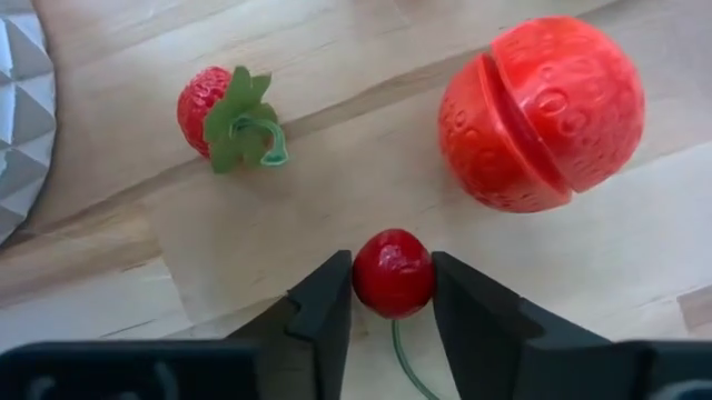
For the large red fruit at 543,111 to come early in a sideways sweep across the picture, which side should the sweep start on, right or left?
Right

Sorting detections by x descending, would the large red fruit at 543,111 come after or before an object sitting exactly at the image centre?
Before

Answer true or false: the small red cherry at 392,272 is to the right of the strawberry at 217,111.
True

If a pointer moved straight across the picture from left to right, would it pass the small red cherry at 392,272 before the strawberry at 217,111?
No

